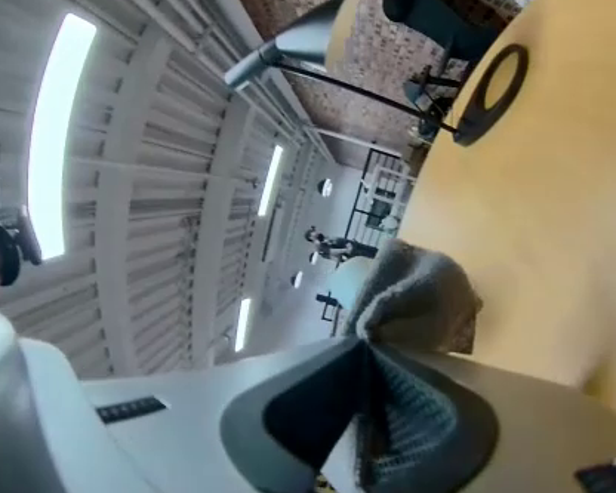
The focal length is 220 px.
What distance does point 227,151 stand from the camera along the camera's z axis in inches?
113.39

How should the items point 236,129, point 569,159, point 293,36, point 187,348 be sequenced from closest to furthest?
point 569,159, point 293,36, point 236,129, point 187,348

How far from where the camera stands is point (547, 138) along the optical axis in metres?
0.12

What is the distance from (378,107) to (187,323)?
4.43 meters

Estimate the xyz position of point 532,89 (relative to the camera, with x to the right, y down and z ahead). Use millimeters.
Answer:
(258, -189, 141)

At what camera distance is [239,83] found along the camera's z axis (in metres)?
0.40

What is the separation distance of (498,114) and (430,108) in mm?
2034

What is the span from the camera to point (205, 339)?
375.4cm

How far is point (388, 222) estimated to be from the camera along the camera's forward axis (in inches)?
167.05

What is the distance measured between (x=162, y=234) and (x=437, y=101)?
10.964 ft

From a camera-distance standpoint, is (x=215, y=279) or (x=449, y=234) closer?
(x=449, y=234)

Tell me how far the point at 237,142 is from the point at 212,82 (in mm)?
824

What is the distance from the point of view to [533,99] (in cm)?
14.1

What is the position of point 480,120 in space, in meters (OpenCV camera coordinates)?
(0.256, -0.194, 0.242)

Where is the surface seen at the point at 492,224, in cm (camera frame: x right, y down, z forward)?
(22.1, -2.3, 21.1)

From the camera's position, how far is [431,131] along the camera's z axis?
68.04 inches

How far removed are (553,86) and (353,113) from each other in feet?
11.93

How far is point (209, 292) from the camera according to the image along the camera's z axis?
11.418 feet

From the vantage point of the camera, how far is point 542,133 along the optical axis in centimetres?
13.1

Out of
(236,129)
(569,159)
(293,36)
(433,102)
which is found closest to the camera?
(569,159)

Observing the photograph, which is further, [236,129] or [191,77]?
[236,129]

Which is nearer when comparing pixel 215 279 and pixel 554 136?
pixel 554 136

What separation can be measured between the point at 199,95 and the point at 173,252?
6.351ft
